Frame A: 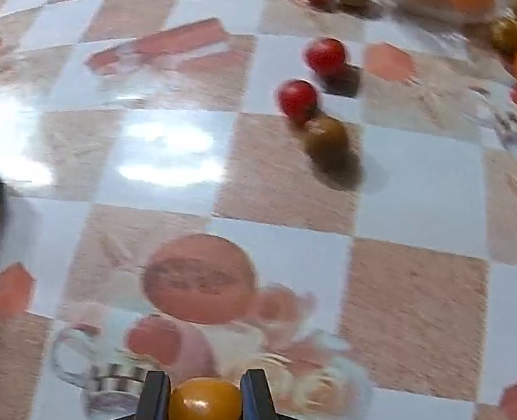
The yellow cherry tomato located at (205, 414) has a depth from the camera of 10 cm.
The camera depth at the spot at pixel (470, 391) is 16 cm.
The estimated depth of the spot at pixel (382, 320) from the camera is 18 cm.
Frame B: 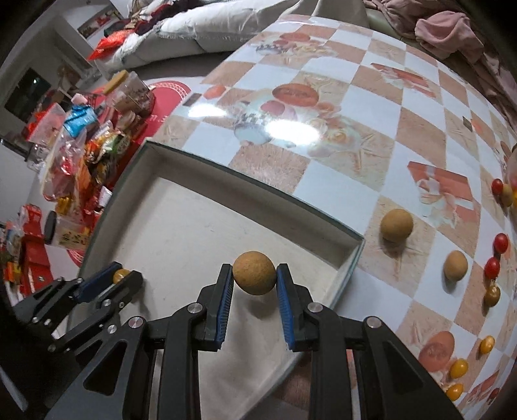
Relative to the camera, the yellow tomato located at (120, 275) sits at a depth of 15 cm.
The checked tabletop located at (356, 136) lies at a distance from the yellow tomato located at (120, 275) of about 25 cm.
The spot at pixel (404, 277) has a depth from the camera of 12 cm.
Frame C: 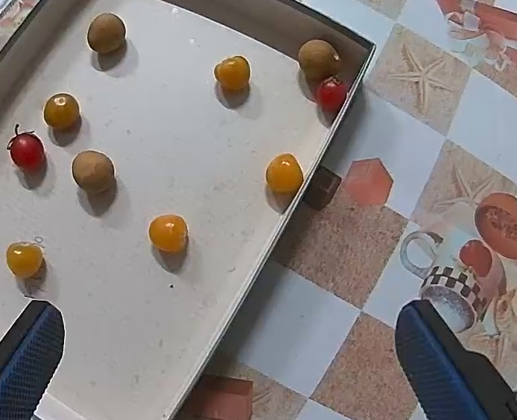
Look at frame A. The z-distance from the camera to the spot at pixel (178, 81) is 25 cm.
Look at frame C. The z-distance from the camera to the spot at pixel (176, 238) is 25 cm.
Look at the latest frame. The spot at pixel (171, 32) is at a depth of 29 cm.
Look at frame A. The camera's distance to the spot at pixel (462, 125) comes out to 22 cm.
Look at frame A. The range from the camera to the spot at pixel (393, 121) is 22 cm.
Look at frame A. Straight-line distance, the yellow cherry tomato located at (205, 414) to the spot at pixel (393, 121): 18 cm.
